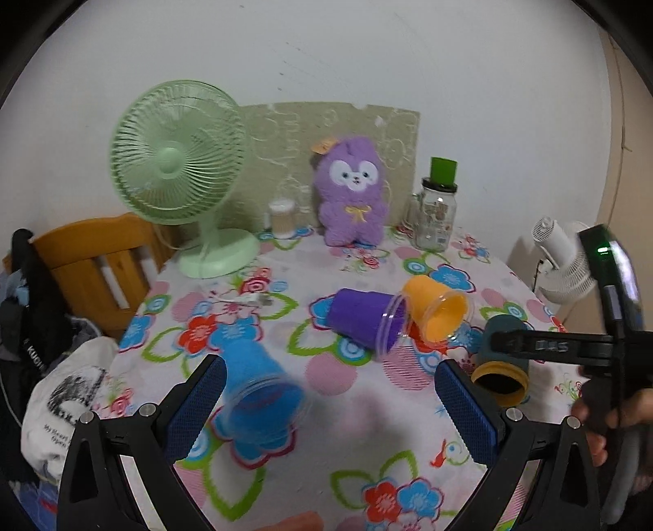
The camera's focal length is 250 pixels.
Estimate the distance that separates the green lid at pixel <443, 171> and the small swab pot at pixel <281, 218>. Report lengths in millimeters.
329 mm or so.

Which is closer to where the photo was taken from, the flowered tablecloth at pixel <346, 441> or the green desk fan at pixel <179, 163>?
The flowered tablecloth is closer.

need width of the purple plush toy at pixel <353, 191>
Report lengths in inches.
5.1 in or so.

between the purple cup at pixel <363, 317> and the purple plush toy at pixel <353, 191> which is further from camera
The purple plush toy is the more distant one.

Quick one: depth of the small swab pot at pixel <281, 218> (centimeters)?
Approximately 48.9 cm.

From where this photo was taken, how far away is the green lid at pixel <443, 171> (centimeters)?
Depth: 39.2 cm.

